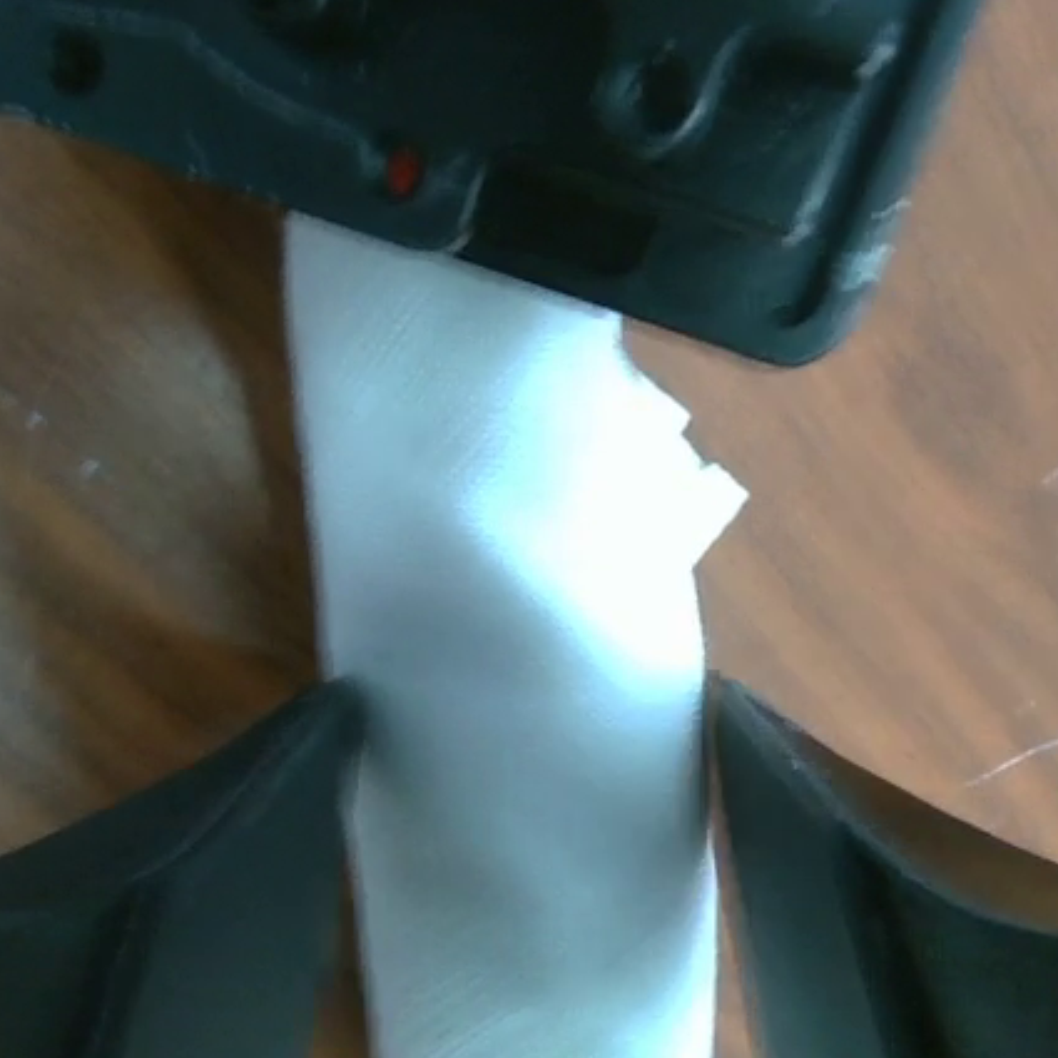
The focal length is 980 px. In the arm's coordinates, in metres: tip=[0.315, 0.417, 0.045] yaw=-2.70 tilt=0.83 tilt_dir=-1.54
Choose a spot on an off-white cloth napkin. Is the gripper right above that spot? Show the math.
Off-white cloth napkin: at (516, 511)
Spot straight below the gripper: (523, 663)
Offset right in the picture ≈ -0.002 m
Offset up in the picture ≈ 0.023 m
Picture right, in the arm's axes = (cos(yaw), sin(yaw)) = (cos(-2.70), sin(-2.70)) = (-0.904, -0.427)
Picture up, in the arm's axes = (-sin(yaw), cos(yaw)) = (0.427, -0.904)
Move = offset right × picture right + offset up × picture up = -0.002 × (-0.904, -0.427) + 0.023 × (0.427, -0.904) = (0.012, -0.020) m
Target = tip + move = (0.315, 0.417) + (0.012, -0.020) = (0.327, 0.397) m
Distance to move = √(0.012² + (-0.020)²) = 0.023 m
Lined up (within 0.02 m)? 0.023 ≥ 0.02, so no
